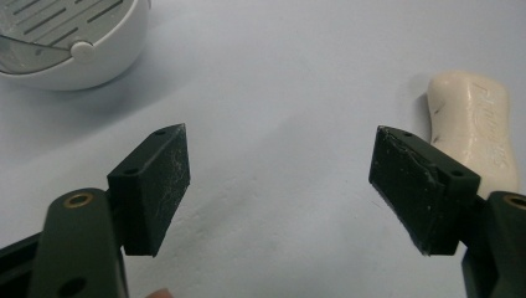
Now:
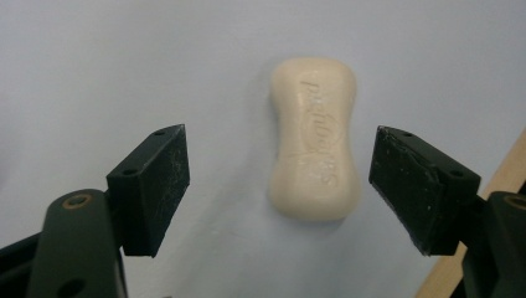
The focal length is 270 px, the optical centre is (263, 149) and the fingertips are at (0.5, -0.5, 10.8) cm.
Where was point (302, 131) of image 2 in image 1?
[474, 119]
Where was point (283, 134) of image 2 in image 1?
[452, 120]
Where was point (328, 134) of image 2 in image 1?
[496, 127]
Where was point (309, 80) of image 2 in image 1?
[479, 83]
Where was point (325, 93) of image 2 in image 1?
[493, 96]
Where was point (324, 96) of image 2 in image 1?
[491, 98]
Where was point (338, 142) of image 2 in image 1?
[504, 135]
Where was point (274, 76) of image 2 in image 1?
[439, 78]
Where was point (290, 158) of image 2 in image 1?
[461, 138]
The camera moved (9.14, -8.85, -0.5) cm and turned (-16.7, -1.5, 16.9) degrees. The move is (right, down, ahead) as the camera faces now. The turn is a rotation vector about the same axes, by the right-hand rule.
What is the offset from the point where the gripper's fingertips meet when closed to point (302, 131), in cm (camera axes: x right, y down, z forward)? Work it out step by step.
Same point in image 1: (474, 119)
Lens distortion: small
Corrected for the turn = (474, 119) rotated by (16.7, 1.5, -16.9) degrees = (479, -39)
Shift in x = 479 - 302 = 177 px
Pixels from centre = 479 - 263 = 216 px
Depth = (focal length * move right - pixels from centre * move ahead) / shift = (270 * 9.14 - 216 * (-0.5)) / 177 = (2467.8 - (-108)) / 177 = 2575.8 / 177 = 14.6 cm
Right of the camera = (x - centre x) * depth / focal length = (302 - 263) * 14.6 / 270 = 2.1 cm
Down from the camera = (y - centre y) * depth / focal length = (131 - 149) * 14.6 / 270 = -1.0 cm
Offset = (right, down, depth) - fingertips = (2.1, -1.0, 14.6) - (0.5, -0.5, 10.8) = (1.6, -0.5, 3.8) cm
If I closed now, would that point be between the fingertips? no
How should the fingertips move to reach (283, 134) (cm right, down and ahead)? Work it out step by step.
Same point in image 1: (452, 120)
Lens distortion: small
Corrected for the turn = (452, 120) rotated by (16.7, 1.5, -16.9) degrees = (454, -30)
Shift in x = 454 - 283 = 171 px
Pixels from centre = 454 - 263 = 191 px
Depth = (focal length * move right - pixels from centre * move ahead) / shift = (270 * 9.14 - 191 * (-0.5)) / 171 = (2467.8 - (-95.5)) / 171 = 2563.3 / 171 = 15.0 cm
Right of the camera = (x - centre x) * depth / focal length = (283 - 263) * 15.0 / 270 = 1.1 cm
Down from the camera = (y - centre y) * depth / focal length = (134 - 149) * 15.0 / 270 = -0.8 cm
Offset = (right, down, depth) - fingertips = (1.1, -0.8, 15.0) - (0.5, -0.5, 10.8) = (0.6, -0.3, 4.2) cm
If I closed now, would that point be between the fingertips? no
